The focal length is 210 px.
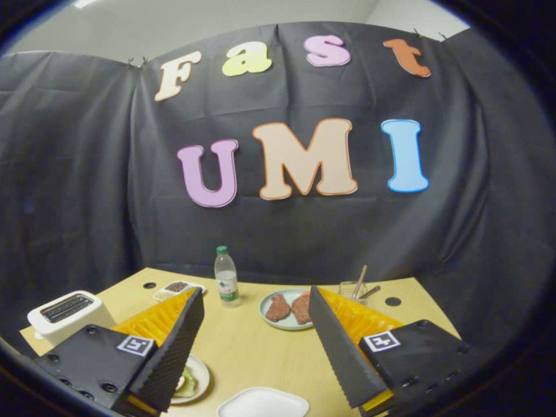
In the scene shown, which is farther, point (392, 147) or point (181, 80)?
point (181, 80)

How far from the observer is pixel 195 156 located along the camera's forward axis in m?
0.872

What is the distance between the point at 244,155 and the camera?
2.720 ft

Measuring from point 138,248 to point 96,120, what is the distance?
33.33 inches

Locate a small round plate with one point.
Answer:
(199, 378)

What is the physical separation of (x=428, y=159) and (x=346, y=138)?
0.365 metres

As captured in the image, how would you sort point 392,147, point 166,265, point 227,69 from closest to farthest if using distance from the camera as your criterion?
point 392,147, point 227,69, point 166,265

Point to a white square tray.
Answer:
(263, 408)

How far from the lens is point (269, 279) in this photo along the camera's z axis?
883 millimetres

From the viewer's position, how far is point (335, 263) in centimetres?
82.0

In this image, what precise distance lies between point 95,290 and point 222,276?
773 millimetres

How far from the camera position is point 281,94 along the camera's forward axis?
2.511ft

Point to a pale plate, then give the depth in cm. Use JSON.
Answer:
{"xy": [289, 324], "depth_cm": 50.4}

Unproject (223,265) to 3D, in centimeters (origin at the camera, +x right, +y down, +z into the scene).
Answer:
(-15.5, 18.9, 57.8)

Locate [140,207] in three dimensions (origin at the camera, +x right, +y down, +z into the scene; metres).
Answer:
(-0.706, -0.009, 0.941)

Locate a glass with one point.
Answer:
(349, 287)

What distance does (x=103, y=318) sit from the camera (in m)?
0.283

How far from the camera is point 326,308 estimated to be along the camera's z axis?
0.112 metres

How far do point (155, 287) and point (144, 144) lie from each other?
82.8 centimetres

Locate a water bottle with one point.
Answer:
[226, 278]

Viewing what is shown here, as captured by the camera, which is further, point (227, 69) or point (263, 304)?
point (227, 69)

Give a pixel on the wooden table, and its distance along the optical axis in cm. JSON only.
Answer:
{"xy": [253, 350], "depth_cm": 40.5}

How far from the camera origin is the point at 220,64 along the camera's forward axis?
0.795 metres
